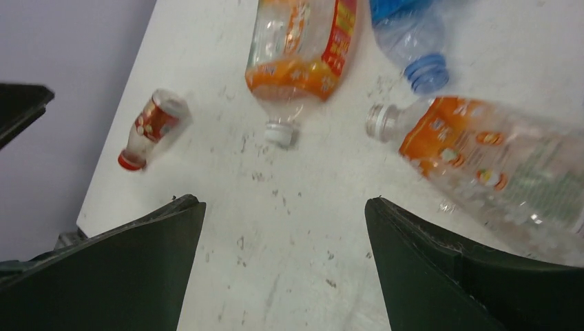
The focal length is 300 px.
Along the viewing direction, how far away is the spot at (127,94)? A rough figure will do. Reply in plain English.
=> 631 mm.
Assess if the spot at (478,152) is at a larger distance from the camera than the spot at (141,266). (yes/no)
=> yes
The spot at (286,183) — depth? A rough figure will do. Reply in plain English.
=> Roughly 329 mm from the viewpoint.
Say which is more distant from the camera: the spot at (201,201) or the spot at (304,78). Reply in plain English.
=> The spot at (201,201).
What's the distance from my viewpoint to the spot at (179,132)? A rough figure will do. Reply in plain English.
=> Maybe 481 mm.
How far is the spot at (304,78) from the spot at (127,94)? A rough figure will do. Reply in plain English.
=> I'd say 494 mm.
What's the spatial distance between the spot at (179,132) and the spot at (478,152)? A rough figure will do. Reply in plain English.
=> About 421 mm.
